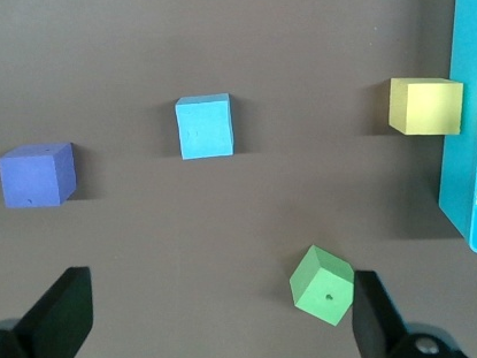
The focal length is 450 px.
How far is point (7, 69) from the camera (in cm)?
52.8
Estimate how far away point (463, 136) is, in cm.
50.4
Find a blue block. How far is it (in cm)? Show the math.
Location: (37, 173)
Edges: (35, 145), (40, 206)
Apparent size = √((40 − 35)² + (206 − 145)²) = 61 px
Physical size ≈ 7.1 cm
Distance = focal length × physical size ÷ apparent size = 450 × 7.1 ÷ 61 = 52.4 cm
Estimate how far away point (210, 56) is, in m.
0.536
